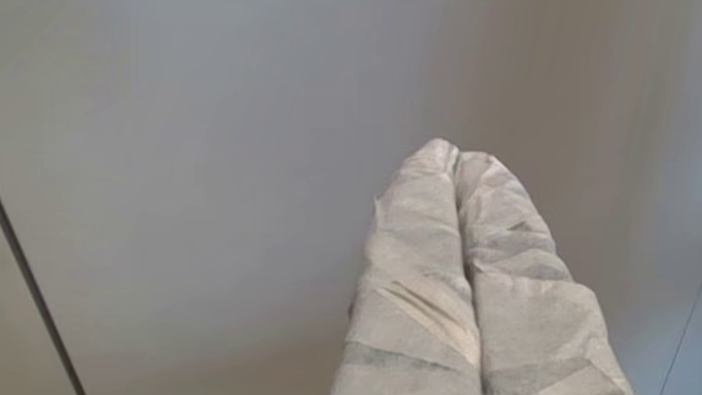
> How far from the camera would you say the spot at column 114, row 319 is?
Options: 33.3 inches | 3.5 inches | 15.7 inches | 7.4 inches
15.7 inches
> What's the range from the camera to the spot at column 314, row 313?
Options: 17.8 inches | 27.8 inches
17.8 inches
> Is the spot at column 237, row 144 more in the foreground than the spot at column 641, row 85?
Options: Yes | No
Yes
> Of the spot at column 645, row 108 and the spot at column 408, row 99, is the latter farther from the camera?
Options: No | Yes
No
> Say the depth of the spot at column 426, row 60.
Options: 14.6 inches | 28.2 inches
14.6 inches
